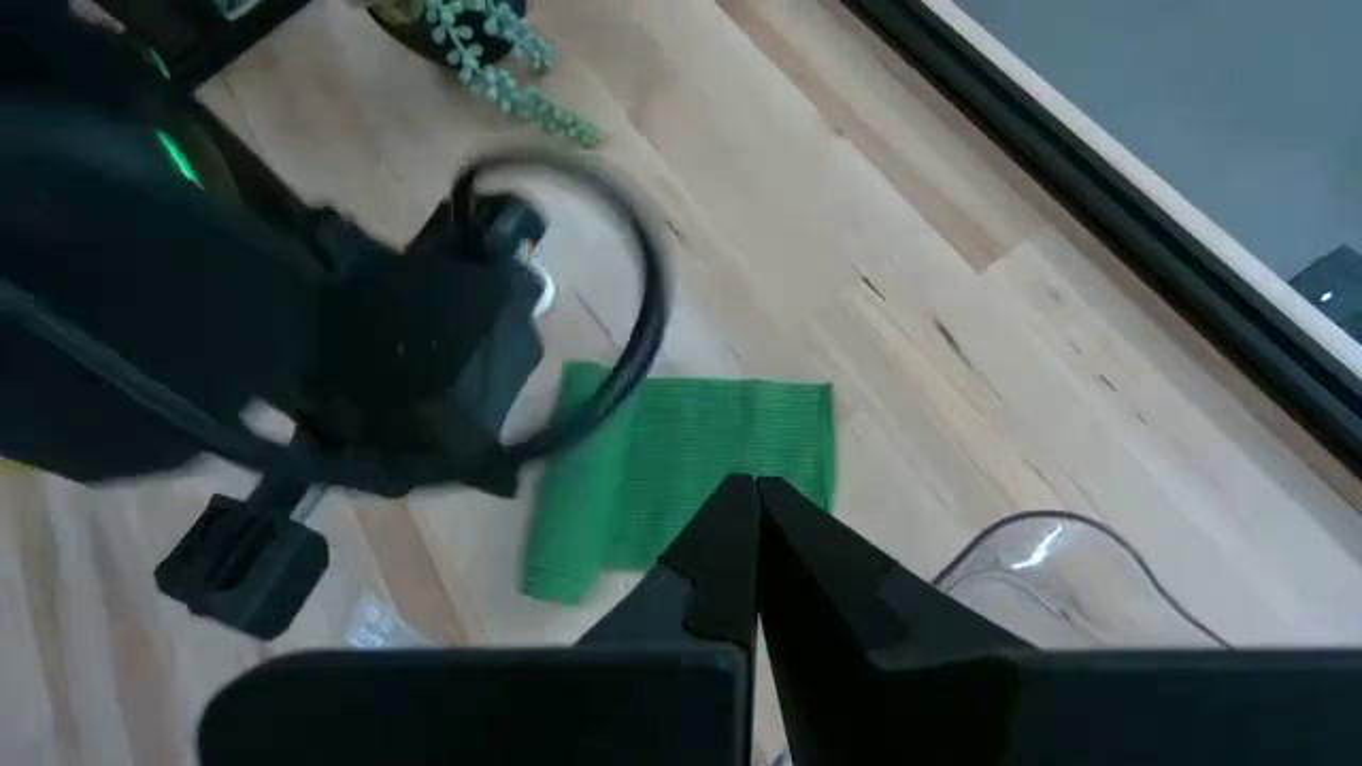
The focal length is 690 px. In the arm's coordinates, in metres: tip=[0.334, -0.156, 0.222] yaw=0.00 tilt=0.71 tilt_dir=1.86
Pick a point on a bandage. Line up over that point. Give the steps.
Bandage: pixel (703, 460)
Where the gripper would land: (832, 575)
Offset right in the image ≈ -0.062 m
Offset up in the image ≈ 0.057 m
Image right, in the arm's axes = (cos(yaw), sin(yaw)) = (cos(0.00), sin(0.00)) = (1.000, 0.000)
Image up, in the arm's axes = (-sin(yaw), cos(yaw)) = (0.000, 1.000)
Move = offset right × image right + offset up × image up = -0.062 × (1.000, 0.000) + 0.057 × (0.000, 1.000) = (-0.062, 0.057) m
New position = tip + move = (0.334, -0.156) + (-0.062, 0.057) = (0.272, -0.099) m
Length of the move = √((-0.062)² + 0.057²) = 0.084 m
Lined up to begin with (within 0.02 m)? 0.084 ≥ 0.02, so no
